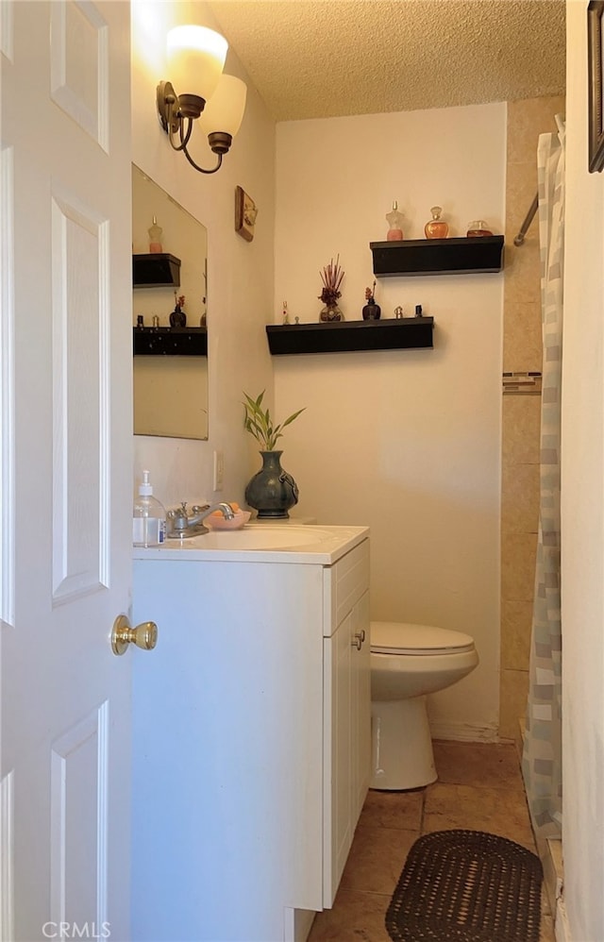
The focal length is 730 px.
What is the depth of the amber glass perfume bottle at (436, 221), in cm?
271.5
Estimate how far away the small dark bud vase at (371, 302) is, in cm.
277.9
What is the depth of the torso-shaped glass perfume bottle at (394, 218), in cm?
278.7
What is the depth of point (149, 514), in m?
1.568
